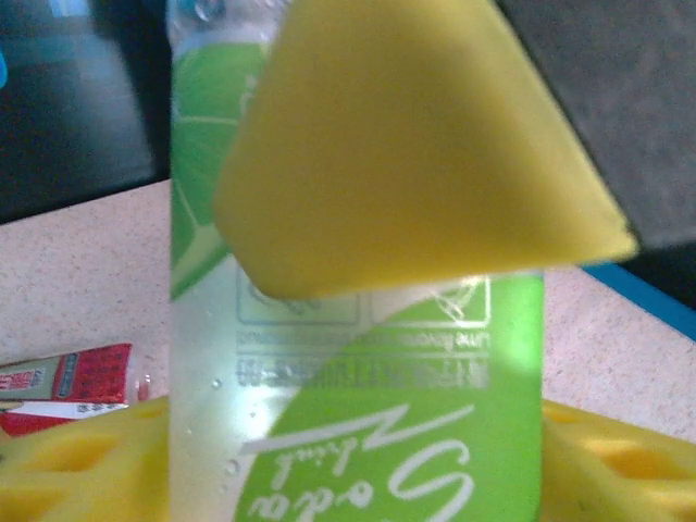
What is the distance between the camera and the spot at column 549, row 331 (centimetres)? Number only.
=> 47.0
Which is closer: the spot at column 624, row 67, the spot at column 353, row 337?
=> spot at column 624, row 67
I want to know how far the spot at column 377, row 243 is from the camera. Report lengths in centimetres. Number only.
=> 4.7
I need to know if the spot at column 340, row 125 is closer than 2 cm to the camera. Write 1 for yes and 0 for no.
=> 0
